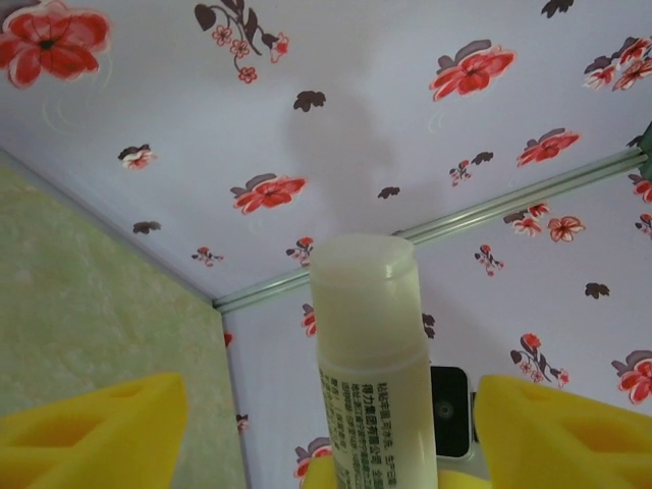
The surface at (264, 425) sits 77 centimeters from the camera.
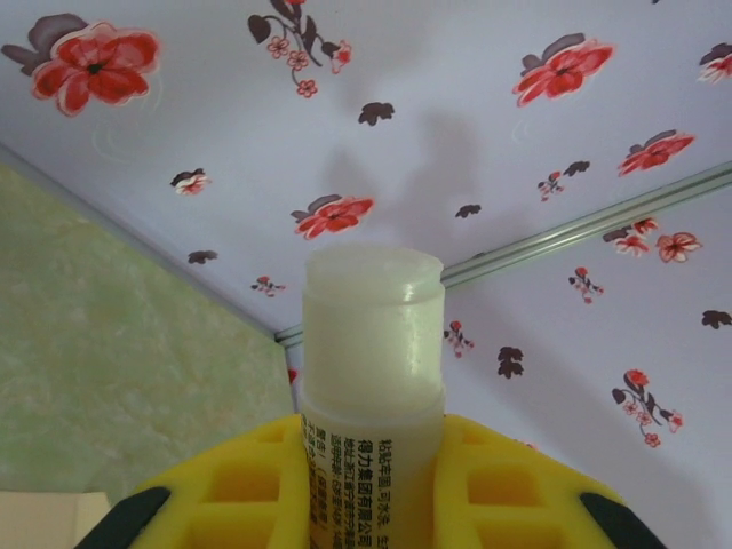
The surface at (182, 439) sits 49 centimeters from the camera.
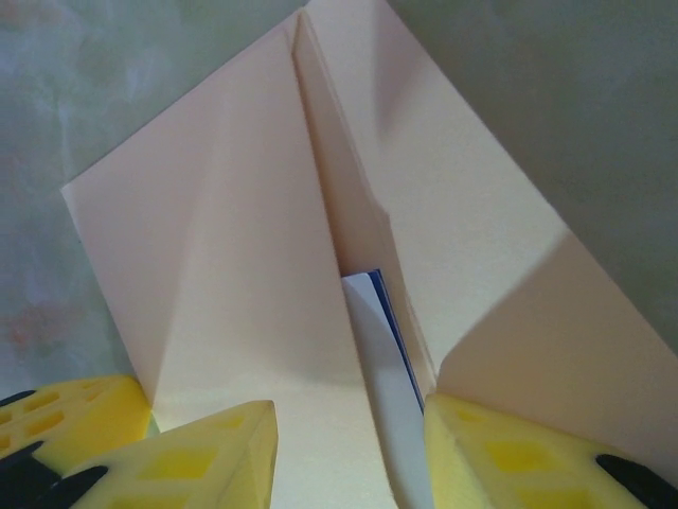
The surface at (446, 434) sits 7 centimeters from the camera.
